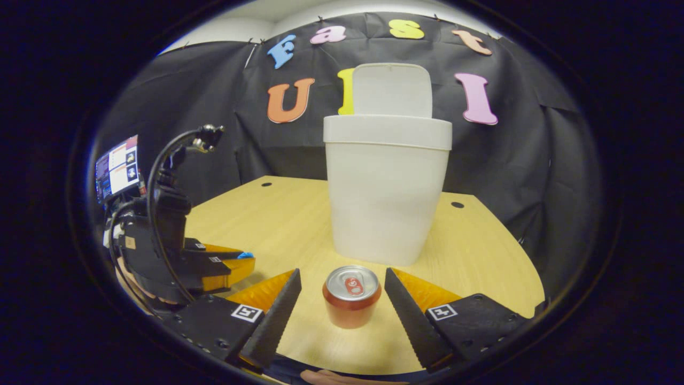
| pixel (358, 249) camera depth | 30.2 centimetres. |
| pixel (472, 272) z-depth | 23.9 centimetres. |
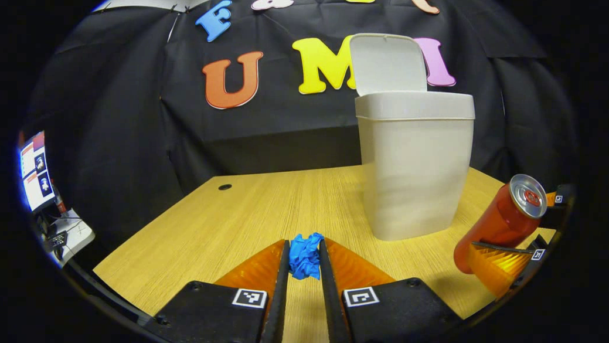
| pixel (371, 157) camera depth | 26.8 centimetres. |
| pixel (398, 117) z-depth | 20.4 centimetres. |
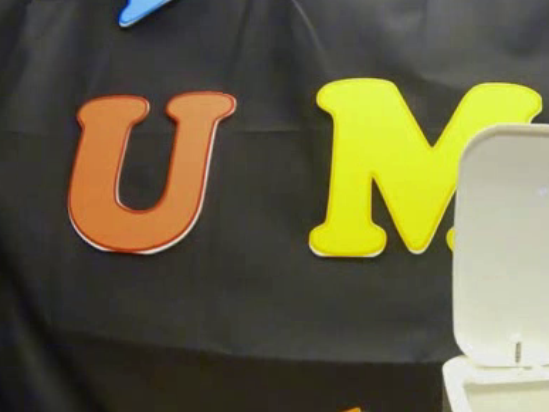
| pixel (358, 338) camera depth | 59.0 centimetres. |
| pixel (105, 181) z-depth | 69.2 centimetres. |
